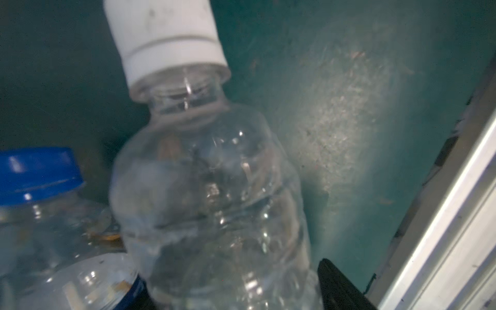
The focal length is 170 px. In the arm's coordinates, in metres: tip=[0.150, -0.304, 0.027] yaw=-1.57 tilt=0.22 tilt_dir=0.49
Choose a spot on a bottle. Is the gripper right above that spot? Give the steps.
Bottle: at (57, 260)
Where the gripper would land: (246, 246)
Error right in the picture ≈ -0.084 m
Error up in the picture ≈ 0.017 m, after correcting for the viewing angle (in raw pixels, the point is below the landing spot)
Picture right, in the arm's axes = (cos(yaw), sin(yaw)) = (cos(-1.57), sin(-1.57)) = (0.001, -1.000)
Picture up, in the arm's axes = (-sin(yaw), cos(yaw)) = (1.000, 0.001)
Move = error right * picture right + error up * picture up = -0.084 * (0.001, -1.000) + 0.017 * (1.000, 0.001) = (0.017, 0.084) m
Target = tip + move = (0.150, -0.304) + (0.017, 0.084) = (0.167, -0.220) m
Length of the move = sqrt(0.017^2 + 0.084^2) = 0.086 m
Lined up (within 0.02 m)? 0.086 >= 0.02, so no
